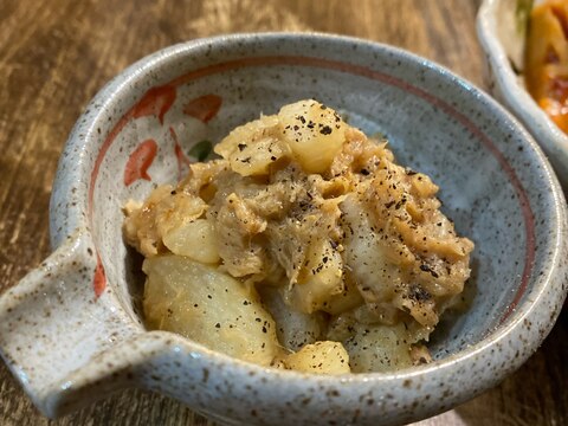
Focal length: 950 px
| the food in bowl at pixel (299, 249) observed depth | 0.203 m |
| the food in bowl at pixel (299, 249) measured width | 0.075 m |
